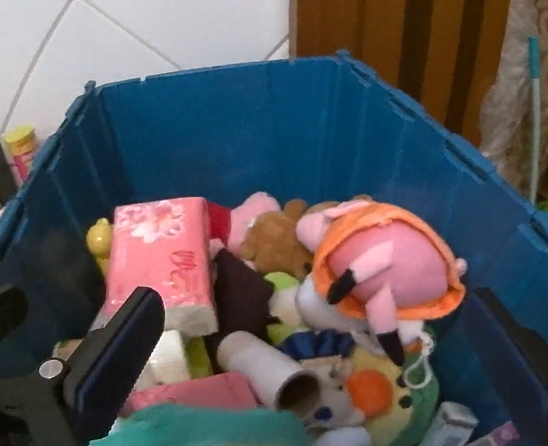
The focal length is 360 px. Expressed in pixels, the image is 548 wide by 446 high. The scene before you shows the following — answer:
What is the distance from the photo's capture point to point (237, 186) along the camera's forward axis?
0.627m

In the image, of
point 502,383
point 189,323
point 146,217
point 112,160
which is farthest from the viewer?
point 112,160

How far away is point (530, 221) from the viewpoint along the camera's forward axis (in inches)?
8.16

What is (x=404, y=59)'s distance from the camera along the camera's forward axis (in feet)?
2.071

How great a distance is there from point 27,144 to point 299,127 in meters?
0.542

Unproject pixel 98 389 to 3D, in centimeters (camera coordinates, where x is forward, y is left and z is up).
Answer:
(7.3, 4.2, -4.0)

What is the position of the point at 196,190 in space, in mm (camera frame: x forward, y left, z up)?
(612, 132, 53)

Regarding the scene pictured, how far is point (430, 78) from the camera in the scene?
0.659m

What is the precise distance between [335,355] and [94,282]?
0.827 feet

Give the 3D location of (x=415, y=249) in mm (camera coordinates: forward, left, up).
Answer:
(261, -106, -22)

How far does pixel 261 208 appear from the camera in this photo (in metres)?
0.569

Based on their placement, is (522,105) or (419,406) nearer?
(419,406)

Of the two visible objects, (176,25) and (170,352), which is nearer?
(170,352)

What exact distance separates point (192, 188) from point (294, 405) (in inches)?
17.01

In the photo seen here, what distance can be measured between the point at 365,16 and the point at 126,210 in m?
0.523

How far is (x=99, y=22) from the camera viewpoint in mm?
584

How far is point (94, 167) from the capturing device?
0.417m

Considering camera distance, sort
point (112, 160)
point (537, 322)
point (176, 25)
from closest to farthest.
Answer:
point (537, 322) → point (112, 160) → point (176, 25)

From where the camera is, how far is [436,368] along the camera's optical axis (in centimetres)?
32.5

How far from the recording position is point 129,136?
0.529 m

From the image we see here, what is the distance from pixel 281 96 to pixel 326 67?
85 millimetres

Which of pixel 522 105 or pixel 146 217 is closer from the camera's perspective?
pixel 146 217

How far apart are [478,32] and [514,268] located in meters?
0.640
